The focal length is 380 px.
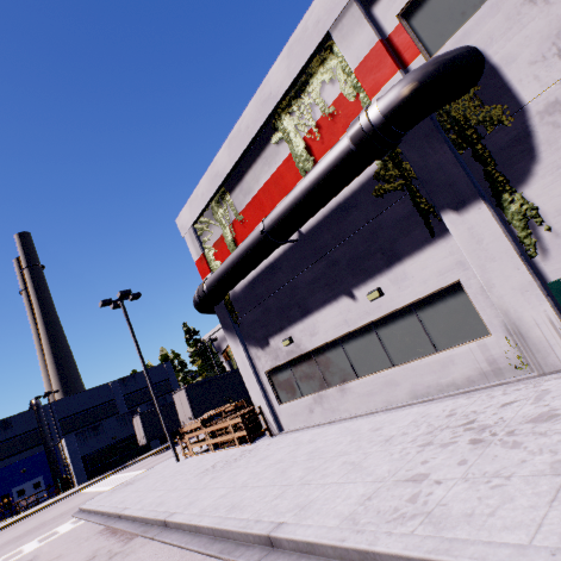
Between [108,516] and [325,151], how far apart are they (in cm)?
1560

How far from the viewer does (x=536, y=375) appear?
8.57 metres

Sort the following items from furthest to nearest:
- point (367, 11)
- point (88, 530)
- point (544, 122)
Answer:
point (88, 530) > point (367, 11) > point (544, 122)

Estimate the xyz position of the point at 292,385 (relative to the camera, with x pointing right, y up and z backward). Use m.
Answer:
(0.42, -4.13, -15.08)

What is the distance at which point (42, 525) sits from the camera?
2101 cm

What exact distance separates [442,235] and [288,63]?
22.9 ft

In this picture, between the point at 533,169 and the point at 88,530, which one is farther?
the point at 88,530

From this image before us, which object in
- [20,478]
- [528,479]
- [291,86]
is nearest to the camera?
[528,479]

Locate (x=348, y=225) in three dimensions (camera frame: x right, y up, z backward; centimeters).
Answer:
(199, 164, -1161)

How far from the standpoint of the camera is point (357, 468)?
7.18 m

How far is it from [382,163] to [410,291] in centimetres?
349

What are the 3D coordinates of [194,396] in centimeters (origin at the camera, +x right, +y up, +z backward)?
(-630, -839, -2728)

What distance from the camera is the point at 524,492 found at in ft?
13.9

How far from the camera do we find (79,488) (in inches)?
1300

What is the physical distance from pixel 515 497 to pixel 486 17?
29.0 ft

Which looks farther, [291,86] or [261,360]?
[261,360]

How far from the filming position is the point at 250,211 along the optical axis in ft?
48.5

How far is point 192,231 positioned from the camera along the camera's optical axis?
1781 cm

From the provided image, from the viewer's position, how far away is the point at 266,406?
1605 cm

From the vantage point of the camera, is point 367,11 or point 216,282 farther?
point 216,282

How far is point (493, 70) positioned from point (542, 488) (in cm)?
789

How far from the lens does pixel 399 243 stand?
34.5 ft

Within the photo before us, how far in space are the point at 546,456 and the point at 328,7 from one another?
1120 cm
